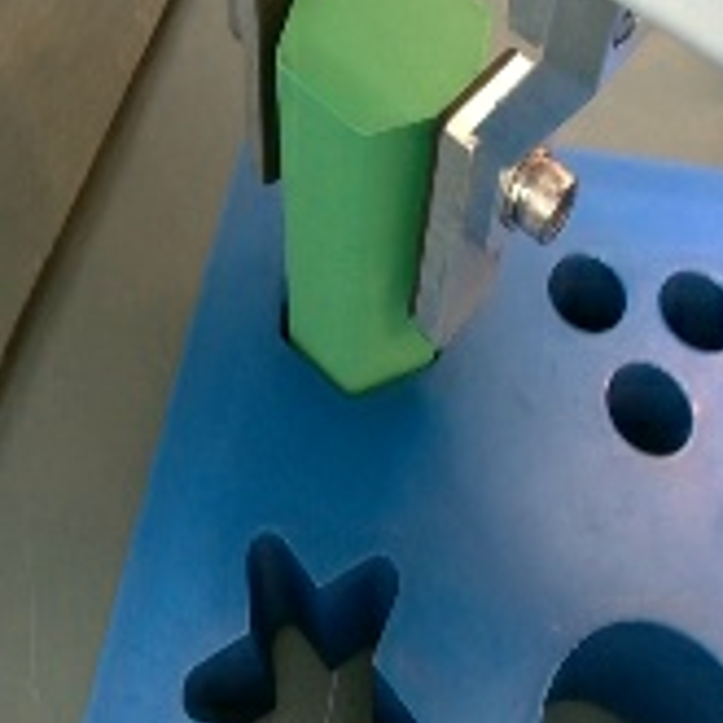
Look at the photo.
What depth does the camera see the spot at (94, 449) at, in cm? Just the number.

21.1

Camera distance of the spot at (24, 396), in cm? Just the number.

21.9

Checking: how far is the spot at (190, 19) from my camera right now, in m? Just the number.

0.304

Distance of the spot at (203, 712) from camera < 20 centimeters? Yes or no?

yes

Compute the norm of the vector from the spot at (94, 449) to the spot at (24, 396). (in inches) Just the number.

1.2

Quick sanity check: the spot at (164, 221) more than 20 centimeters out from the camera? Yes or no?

yes

